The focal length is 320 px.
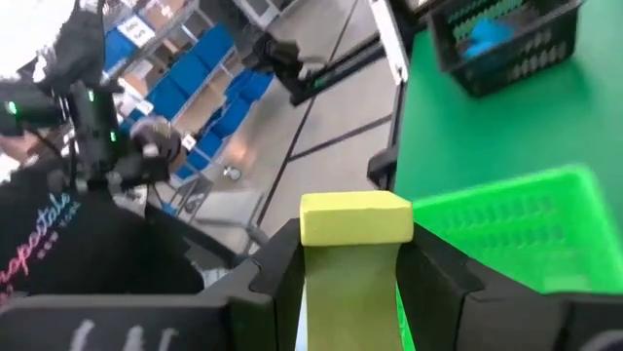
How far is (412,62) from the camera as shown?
1.465ft

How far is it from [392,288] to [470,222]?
0.438 ft

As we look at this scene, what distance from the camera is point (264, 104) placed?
3.927 m

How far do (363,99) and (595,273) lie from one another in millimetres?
2203

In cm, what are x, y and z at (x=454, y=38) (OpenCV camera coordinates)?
(17.4, -17.0, 38.2)

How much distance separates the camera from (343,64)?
1.973ft

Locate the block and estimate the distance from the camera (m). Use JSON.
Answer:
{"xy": [355, 216], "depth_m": 0.086}

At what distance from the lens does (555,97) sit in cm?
26.3

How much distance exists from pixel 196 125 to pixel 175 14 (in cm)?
104.9

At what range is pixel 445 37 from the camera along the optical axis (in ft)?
1.194

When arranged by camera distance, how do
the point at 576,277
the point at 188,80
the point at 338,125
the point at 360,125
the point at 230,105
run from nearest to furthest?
1. the point at 576,277
2. the point at 360,125
3. the point at 338,125
4. the point at 188,80
5. the point at 230,105

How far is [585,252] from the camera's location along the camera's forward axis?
0.164 m

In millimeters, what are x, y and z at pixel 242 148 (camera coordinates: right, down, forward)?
(-783, -310, 3489)

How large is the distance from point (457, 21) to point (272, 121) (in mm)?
3090

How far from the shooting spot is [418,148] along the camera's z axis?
1.099 ft

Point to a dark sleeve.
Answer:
(68, 245)

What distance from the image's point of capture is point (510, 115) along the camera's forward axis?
0.927ft

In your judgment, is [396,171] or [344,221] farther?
[396,171]

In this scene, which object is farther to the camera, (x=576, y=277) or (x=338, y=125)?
(x=338, y=125)
